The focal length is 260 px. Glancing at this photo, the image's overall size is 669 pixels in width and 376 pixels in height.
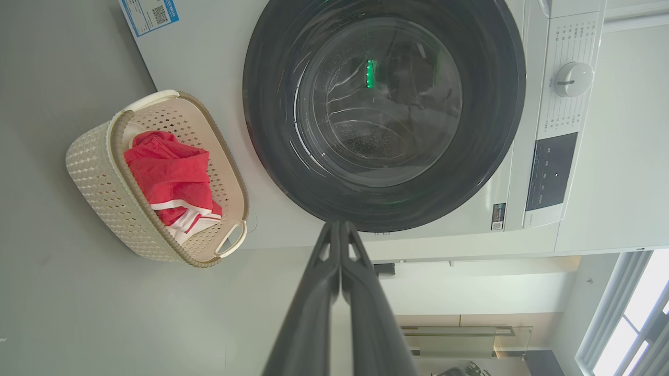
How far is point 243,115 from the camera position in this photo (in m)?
0.509

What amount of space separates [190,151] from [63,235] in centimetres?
22.3

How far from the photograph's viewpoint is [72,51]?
36.8 cm

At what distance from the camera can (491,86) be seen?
40.6 cm

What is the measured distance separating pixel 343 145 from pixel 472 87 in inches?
10.06

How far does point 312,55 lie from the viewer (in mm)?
447

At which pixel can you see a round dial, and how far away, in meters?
(573, 79), 0.413 meters

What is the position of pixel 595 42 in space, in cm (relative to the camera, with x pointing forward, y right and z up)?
(39.5, 42.6, 26.3)

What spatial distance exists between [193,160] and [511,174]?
594 mm

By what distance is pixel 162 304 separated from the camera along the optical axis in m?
0.546

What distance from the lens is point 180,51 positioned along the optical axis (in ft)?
1.538

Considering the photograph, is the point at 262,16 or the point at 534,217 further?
the point at 534,217

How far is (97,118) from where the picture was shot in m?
0.408

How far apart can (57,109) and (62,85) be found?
39 mm

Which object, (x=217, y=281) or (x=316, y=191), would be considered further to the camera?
(x=217, y=281)

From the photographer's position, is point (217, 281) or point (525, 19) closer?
point (525, 19)

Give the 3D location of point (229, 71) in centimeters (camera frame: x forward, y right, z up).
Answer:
(47.5, -20.1, 24.5)

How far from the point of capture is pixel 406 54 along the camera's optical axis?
17.83 inches
